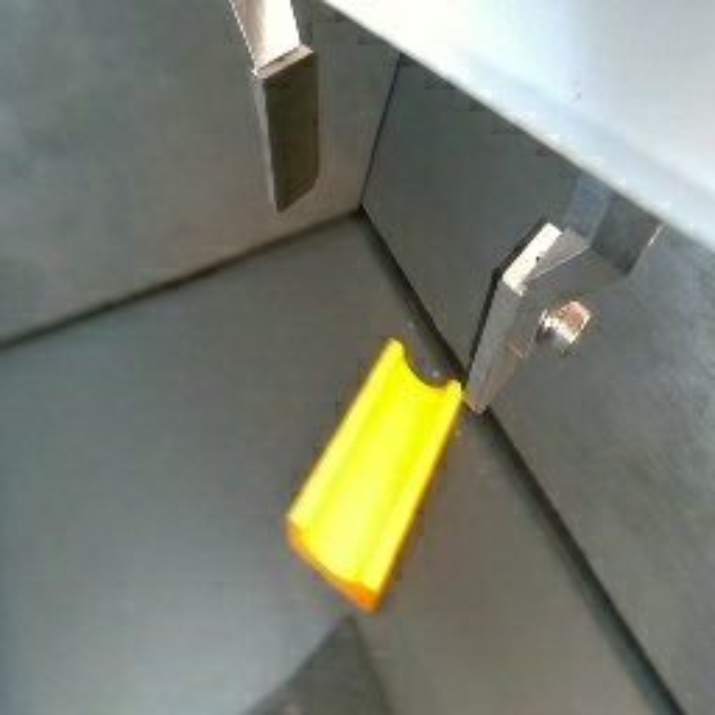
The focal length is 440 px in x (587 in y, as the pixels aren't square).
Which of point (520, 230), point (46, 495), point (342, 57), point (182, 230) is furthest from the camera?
point (342, 57)

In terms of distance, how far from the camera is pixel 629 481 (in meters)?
0.212

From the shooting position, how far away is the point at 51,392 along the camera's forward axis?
258mm

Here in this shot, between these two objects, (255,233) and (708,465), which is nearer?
(708,465)

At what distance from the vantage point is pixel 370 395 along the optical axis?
0.778 ft

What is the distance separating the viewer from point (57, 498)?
0.228 meters

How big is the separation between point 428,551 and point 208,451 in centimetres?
12.8

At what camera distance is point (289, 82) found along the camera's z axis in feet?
0.479

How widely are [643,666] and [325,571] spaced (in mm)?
155

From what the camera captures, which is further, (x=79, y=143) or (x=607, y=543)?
(x=79, y=143)

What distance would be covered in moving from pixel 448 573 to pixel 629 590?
3.33 inches

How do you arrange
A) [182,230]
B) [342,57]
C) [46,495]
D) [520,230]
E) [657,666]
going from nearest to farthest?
[657,666], [46,495], [520,230], [182,230], [342,57]

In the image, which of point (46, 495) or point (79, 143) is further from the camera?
point (79, 143)

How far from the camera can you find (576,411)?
231mm

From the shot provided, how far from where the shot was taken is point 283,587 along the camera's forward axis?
214 mm

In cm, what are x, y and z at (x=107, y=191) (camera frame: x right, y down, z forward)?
(-15.4, -8.1, 27.6)

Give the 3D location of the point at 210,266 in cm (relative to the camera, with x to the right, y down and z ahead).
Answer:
(-9.7, -5.0, 30.8)

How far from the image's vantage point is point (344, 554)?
0.686 feet

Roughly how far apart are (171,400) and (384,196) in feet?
0.609

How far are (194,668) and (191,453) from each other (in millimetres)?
84

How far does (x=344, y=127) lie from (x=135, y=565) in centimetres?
25.9

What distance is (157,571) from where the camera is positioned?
21.4 cm

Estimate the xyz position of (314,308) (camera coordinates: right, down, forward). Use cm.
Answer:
(-2.4, -2.7, 30.2)
